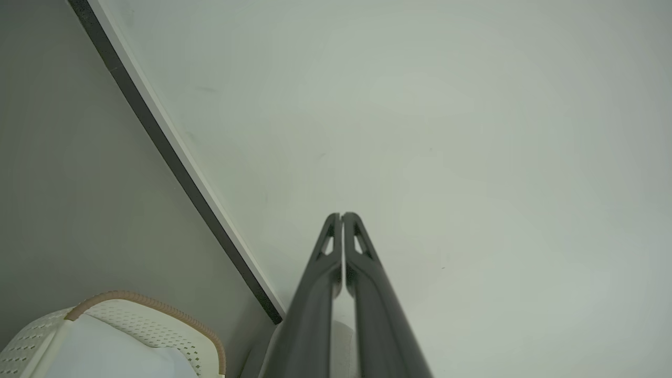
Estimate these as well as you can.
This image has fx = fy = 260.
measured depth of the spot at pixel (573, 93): 46.4 centimeters
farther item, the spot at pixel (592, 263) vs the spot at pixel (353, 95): the spot at pixel (592, 263)
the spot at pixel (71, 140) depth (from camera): 42.4 centimeters
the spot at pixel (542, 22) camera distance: 41.6 centimeters
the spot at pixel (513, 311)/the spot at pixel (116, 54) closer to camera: the spot at pixel (116, 54)
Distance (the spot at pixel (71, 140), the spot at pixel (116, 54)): 20.4 centimeters
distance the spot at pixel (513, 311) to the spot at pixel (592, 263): 25.3 centimeters
